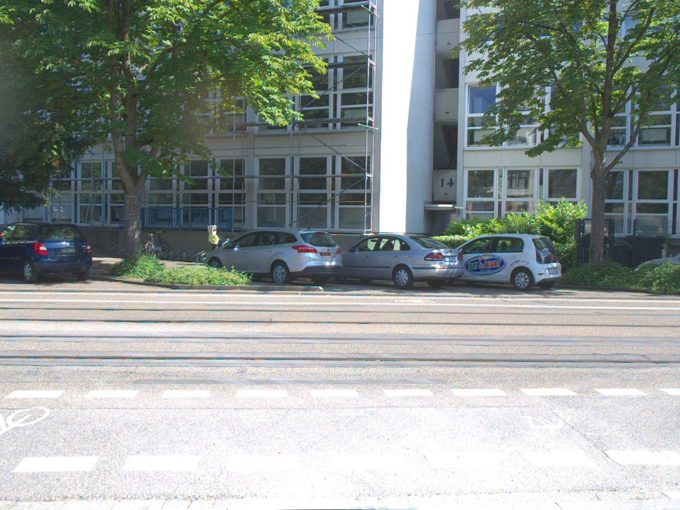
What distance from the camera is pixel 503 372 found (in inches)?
299

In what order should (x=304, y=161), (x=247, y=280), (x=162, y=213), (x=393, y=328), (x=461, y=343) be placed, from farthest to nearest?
(x=304, y=161), (x=162, y=213), (x=247, y=280), (x=393, y=328), (x=461, y=343)

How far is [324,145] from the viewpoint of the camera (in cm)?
2702

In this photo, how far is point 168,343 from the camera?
889cm

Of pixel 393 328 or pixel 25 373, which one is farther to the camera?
pixel 393 328

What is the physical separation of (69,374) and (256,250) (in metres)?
11.5

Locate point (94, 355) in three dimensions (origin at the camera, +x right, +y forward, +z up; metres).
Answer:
(-2.85, 7.94, -1.12)

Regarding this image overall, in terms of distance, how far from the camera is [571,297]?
17.0 metres

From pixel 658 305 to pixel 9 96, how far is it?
55.1ft

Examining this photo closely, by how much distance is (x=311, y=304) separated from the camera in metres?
13.8

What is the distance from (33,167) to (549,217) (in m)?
18.2

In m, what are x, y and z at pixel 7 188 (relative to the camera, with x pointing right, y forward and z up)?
(-10.89, 22.28, 2.07)

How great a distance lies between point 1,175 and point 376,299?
13.8 metres

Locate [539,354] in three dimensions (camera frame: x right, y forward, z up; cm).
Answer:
(247, 855, -118)

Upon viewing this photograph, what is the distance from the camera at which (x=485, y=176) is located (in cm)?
3706

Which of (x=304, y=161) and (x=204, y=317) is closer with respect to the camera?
(x=204, y=317)

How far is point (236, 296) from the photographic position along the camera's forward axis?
614 inches

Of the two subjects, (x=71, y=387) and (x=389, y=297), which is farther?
(x=389, y=297)

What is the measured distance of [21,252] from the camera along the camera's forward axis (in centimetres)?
1742

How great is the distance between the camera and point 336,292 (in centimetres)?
1659

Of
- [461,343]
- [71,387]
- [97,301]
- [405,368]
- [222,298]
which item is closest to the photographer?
[71,387]

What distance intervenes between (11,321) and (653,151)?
92.2 feet

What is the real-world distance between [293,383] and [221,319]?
14.6 ft
